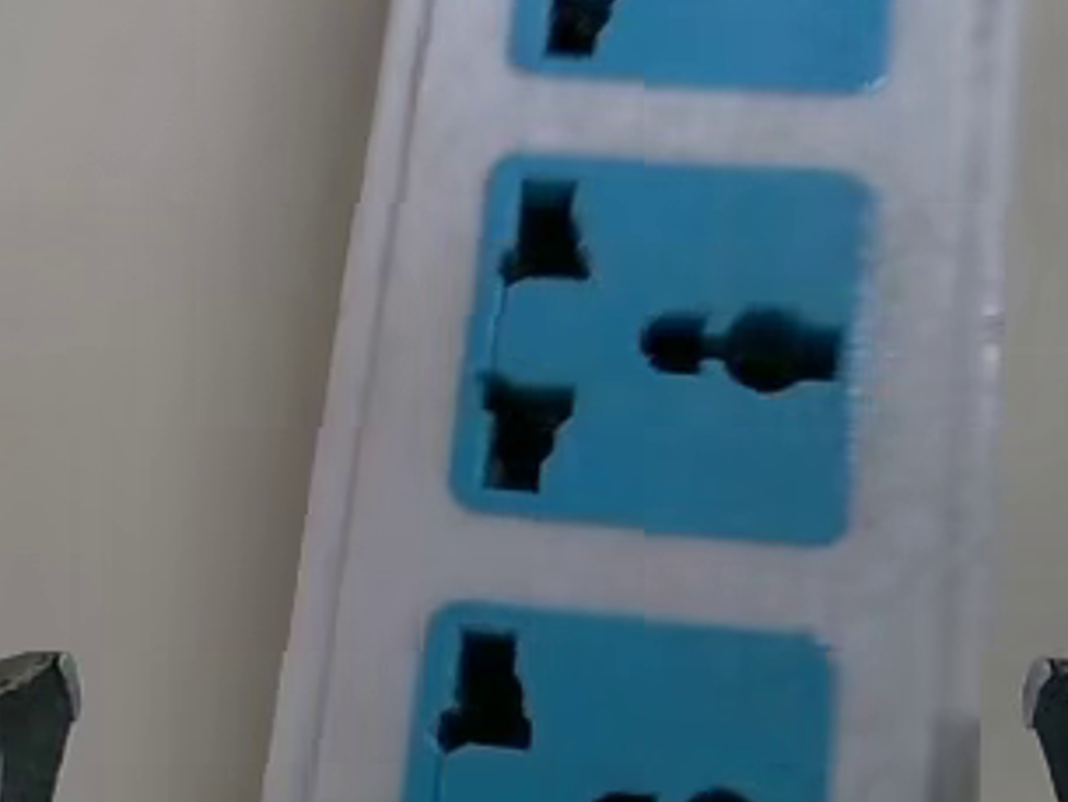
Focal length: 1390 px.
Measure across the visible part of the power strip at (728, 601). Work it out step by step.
True size ≈ 4.8 cm
Edges: (302, 578), (974, 615)
Apparent size = sqrt((974 - 302)^2 + (615 - 578)^2) = 673 px
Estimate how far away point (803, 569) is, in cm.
9.8
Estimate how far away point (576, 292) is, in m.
0.102
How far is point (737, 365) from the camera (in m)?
0.104
